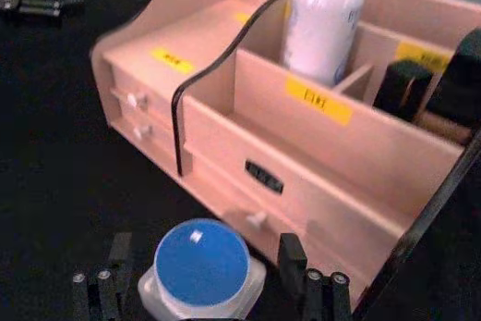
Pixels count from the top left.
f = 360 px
**Question:** width check, the blue lid at pixel 202,258 vs 90 millimeters: is it wider
**Answer:** no

